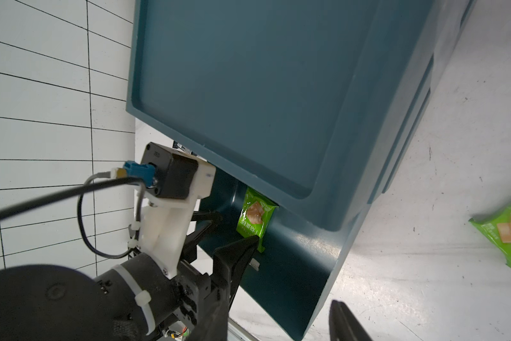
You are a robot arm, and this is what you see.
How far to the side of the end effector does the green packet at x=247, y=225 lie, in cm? 5.1 centimeters to the left.
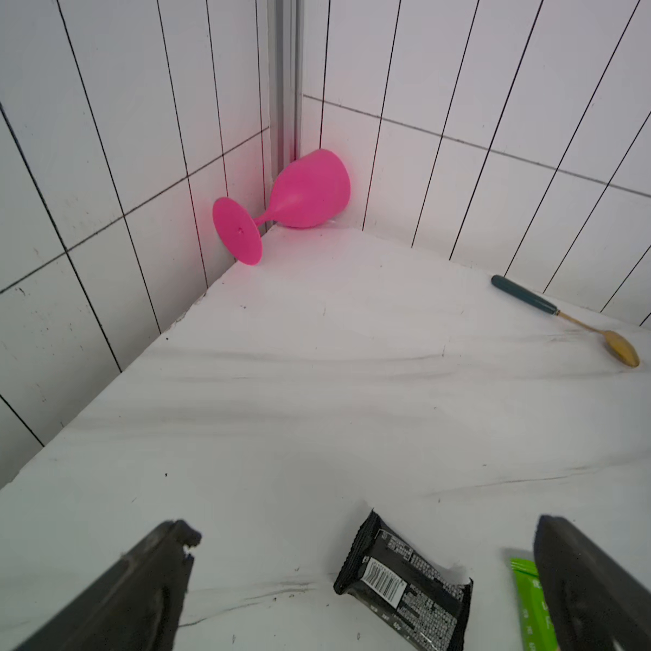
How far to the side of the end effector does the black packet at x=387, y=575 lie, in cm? 2.4 centimeters to the right.
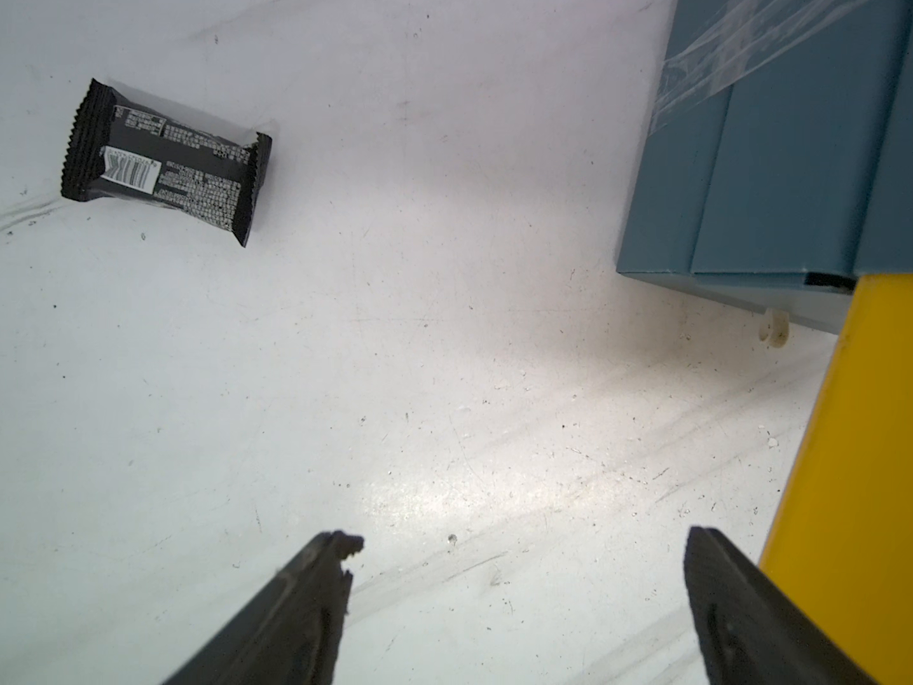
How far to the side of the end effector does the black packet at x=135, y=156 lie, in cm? 16.7 centimeters to the left.
